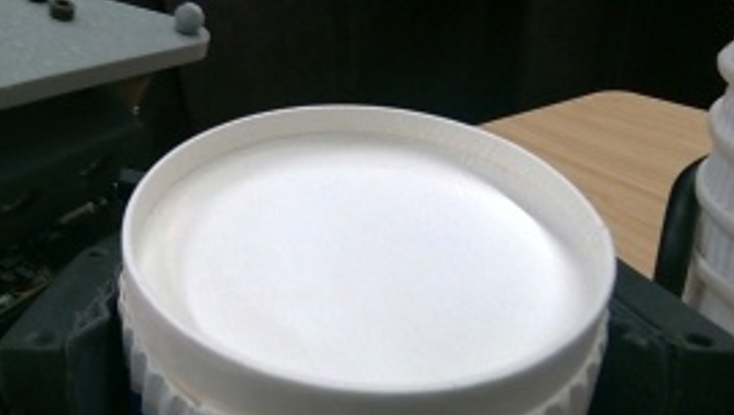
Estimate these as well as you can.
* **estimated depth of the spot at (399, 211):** 8.3 centimetres.
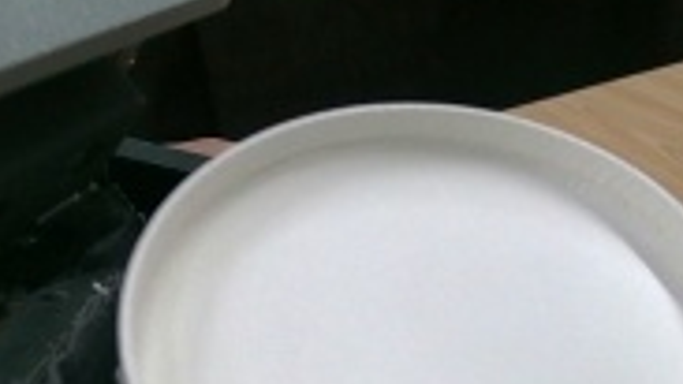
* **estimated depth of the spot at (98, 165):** 14.1 centimetres.
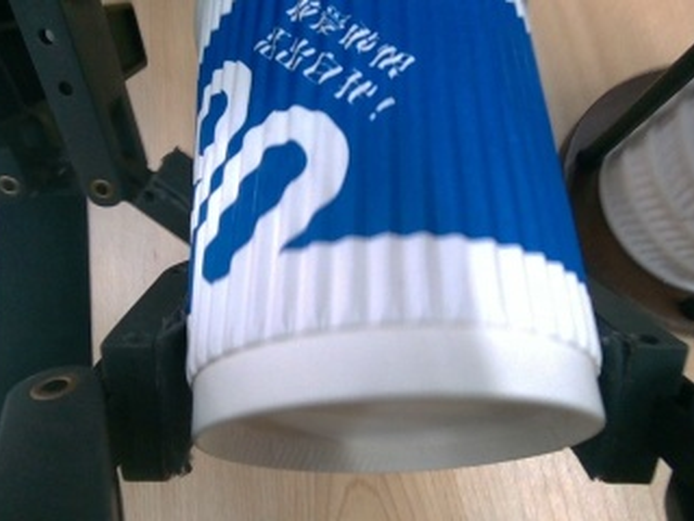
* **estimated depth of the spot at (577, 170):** 18.2 centimetres.
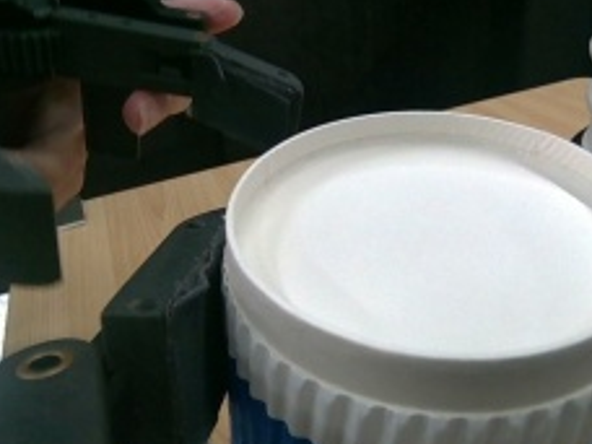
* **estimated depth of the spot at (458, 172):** 7.3 centimetres.
